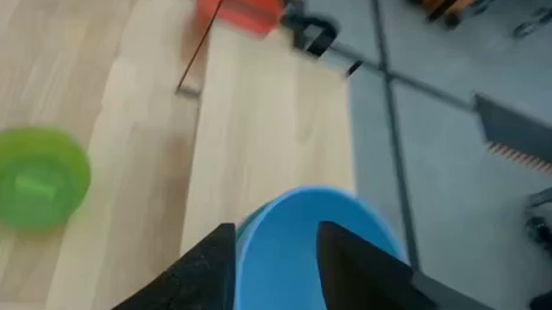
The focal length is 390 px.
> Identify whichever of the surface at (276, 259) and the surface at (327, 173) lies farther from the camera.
the surface at (327, 173)
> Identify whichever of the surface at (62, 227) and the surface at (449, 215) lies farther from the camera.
the surface at (449, 215)
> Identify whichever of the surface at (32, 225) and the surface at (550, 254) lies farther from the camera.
the surface at (550, 254)
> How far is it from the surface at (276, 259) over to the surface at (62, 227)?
26.8 cm
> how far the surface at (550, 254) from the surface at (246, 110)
256.8 cm
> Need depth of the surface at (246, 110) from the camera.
42.8 cm
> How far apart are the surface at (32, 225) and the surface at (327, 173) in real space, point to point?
33.4 cm
